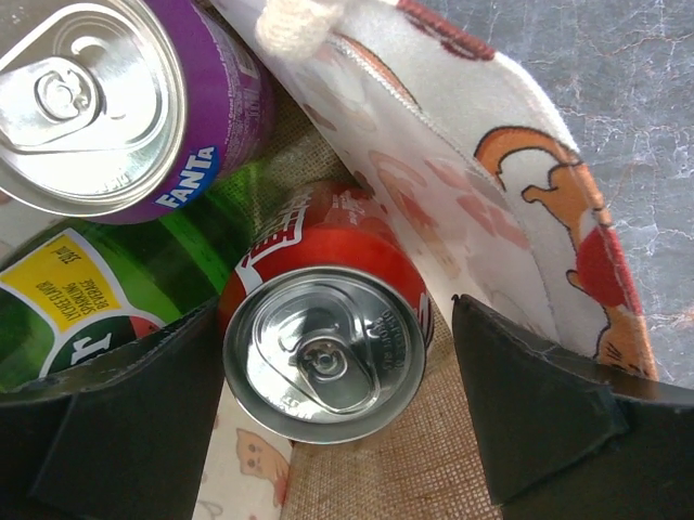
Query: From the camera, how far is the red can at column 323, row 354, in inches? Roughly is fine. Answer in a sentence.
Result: The range from the camera to the red can at column 323, row 354 is 4 inches.
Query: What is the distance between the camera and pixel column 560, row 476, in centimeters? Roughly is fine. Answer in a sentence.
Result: Pixel column 560, row 476 has a depth from the camera of 8 centimeters.
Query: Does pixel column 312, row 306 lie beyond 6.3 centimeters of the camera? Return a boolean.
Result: True
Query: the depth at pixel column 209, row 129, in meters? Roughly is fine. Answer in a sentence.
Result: Relative to the camera, pixel column 209, row 129 sits at a depth of 0.10 meters.
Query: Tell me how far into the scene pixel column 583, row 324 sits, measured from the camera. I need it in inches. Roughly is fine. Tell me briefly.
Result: Pixel column 583, row 324 is at a depth of 3 inches.
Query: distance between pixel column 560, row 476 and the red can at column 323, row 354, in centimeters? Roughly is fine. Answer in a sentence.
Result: The 3D distance between pixel column 560, row 476 and the red can at column 323, row 354 comes to 6 centimeters.
